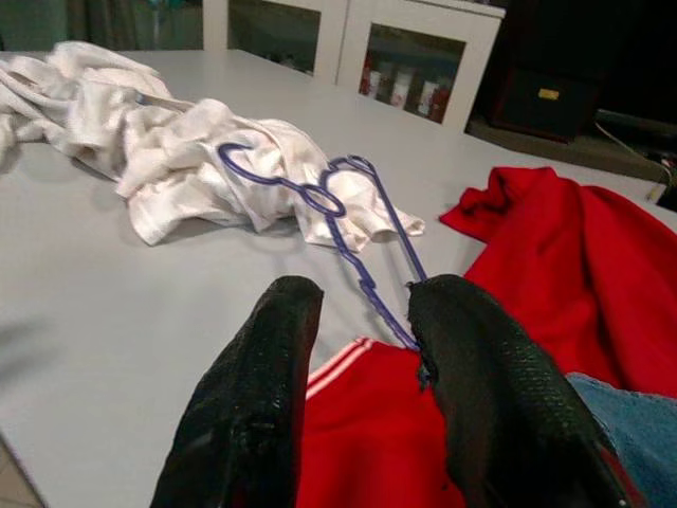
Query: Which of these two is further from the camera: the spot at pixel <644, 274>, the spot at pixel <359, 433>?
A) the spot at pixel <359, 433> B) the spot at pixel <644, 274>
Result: B)
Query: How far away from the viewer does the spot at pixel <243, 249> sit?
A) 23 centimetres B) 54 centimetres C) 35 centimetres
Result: C)
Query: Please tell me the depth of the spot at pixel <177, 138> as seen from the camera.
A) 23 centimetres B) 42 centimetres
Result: B)
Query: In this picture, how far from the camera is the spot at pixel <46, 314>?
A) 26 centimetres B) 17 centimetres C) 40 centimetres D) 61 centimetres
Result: A)
